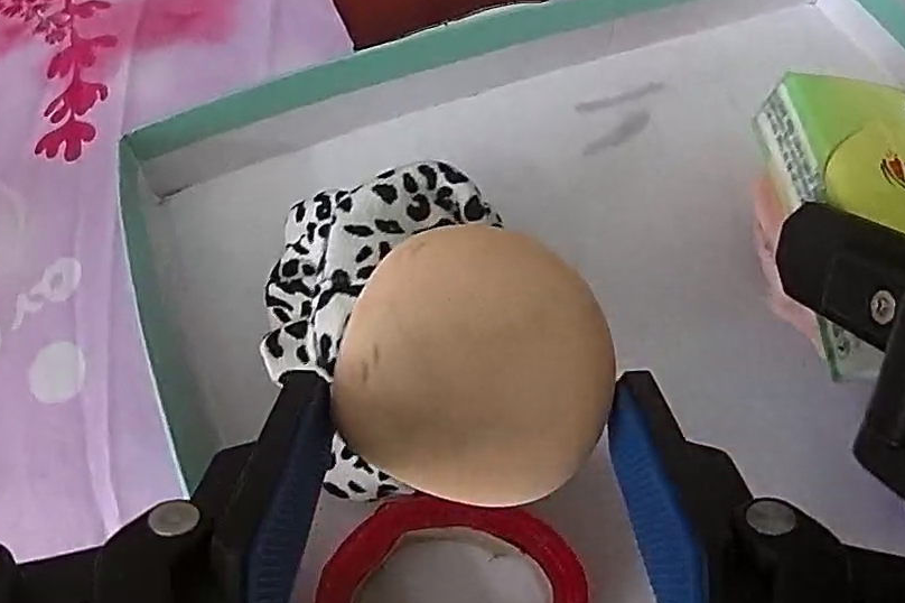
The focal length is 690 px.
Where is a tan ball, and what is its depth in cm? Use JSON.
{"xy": [475, 360], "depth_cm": 10.9}
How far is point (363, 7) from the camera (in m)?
0.254
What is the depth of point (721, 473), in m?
0.086
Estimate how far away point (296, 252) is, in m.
0.161
